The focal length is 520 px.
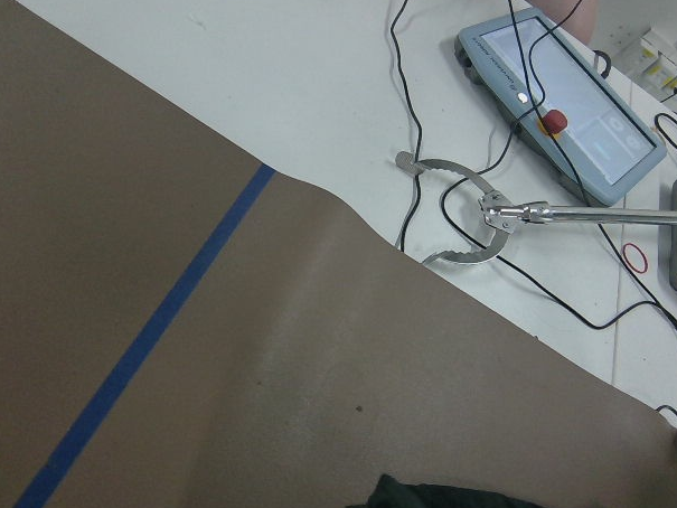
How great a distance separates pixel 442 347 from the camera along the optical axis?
34.3 cm

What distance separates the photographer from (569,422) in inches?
14.06

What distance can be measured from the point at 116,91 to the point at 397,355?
9.60 inches

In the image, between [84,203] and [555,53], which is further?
[555,53]

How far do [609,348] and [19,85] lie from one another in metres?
0.583

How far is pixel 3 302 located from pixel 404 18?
0.610 meters

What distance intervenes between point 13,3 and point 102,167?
131mm

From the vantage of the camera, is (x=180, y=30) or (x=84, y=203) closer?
(x=84, y=203)

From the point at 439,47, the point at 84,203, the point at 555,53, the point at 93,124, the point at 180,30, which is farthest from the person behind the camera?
the point at 555,53

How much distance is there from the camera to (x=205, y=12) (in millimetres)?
546

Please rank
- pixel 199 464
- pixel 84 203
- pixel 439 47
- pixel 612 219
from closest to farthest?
pixel 199 464 → pixel 84 203 → pixel 612 219 → pixel 439 47

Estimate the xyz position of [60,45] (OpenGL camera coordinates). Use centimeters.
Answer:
(-17.6, 13.2, -32.8)

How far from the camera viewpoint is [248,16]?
57.1 centimetres

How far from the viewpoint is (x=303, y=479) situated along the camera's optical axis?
10.58 inches

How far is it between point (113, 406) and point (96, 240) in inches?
3.57

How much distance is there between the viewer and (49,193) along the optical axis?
28.3 centimetres

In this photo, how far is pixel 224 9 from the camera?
561 mm

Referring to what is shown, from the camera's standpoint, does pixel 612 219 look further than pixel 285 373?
Yes

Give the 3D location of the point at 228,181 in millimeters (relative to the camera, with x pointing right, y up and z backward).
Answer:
(-70, 46, -332)

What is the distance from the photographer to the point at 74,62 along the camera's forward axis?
32.7 centimetres

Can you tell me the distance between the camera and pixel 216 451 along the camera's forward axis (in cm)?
25.8

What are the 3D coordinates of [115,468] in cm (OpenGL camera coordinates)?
(-10.2, -9.8, -23.6)

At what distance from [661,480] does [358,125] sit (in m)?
0.414
